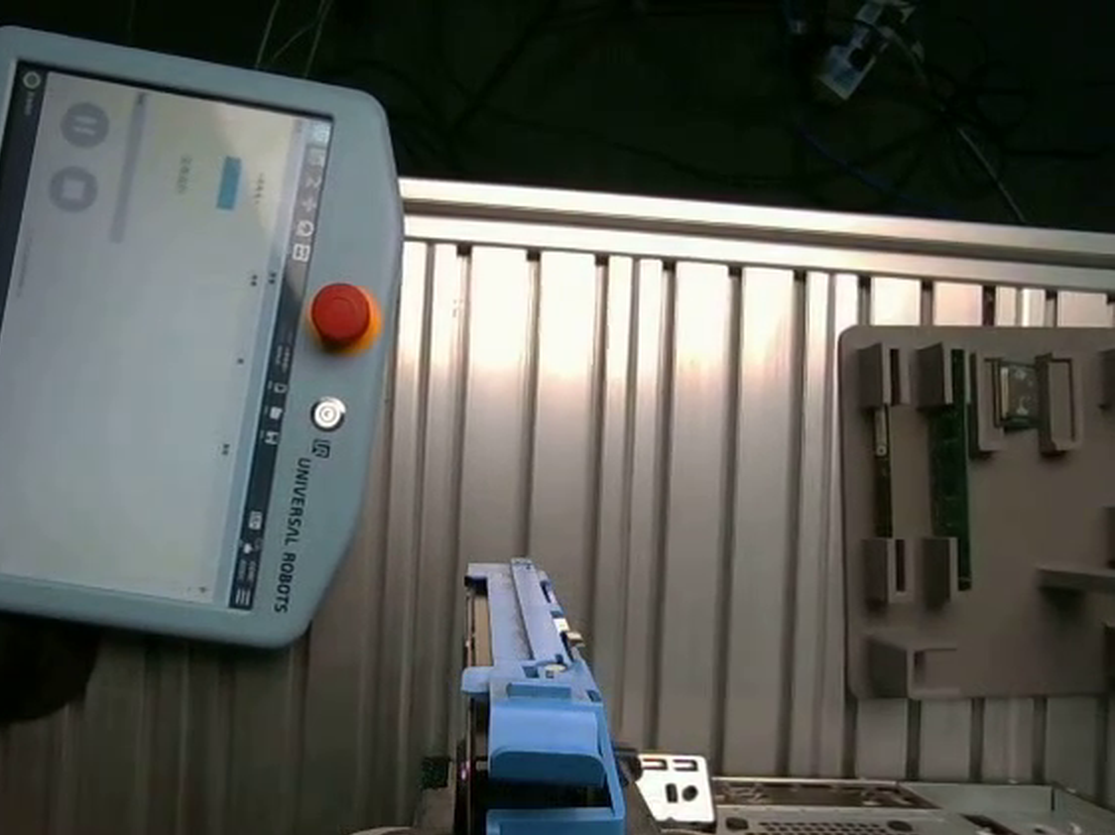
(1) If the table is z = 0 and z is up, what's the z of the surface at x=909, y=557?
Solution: About 2.8 centimeters
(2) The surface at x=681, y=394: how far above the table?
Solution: About 0.0 centimeters
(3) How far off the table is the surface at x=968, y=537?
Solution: About 3.0 centimeters
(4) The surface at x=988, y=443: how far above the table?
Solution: About 1.9 centimeters
